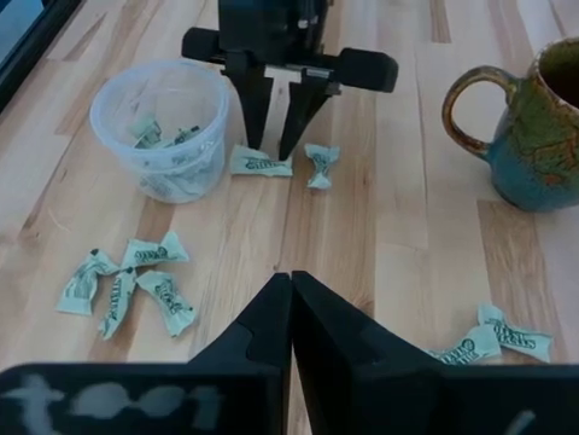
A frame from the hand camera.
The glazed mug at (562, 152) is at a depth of 26 cm.
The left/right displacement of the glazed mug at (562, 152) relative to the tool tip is 19 cm right.
